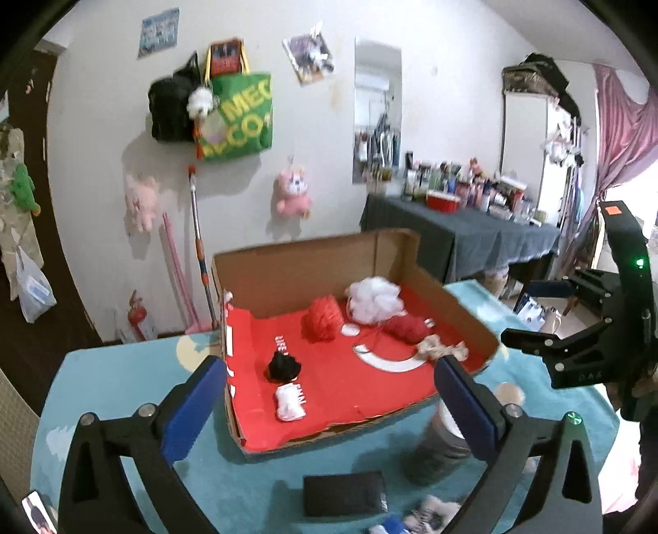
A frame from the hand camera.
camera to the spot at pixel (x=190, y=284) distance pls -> 122.8 cm
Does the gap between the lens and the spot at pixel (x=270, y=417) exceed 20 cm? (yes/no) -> Yes
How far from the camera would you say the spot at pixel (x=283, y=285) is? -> 42.5 cm
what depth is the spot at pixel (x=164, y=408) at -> 6.5 cm
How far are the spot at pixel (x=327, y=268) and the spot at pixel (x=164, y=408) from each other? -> 38.4 cm
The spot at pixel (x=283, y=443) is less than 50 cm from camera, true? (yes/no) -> Yes
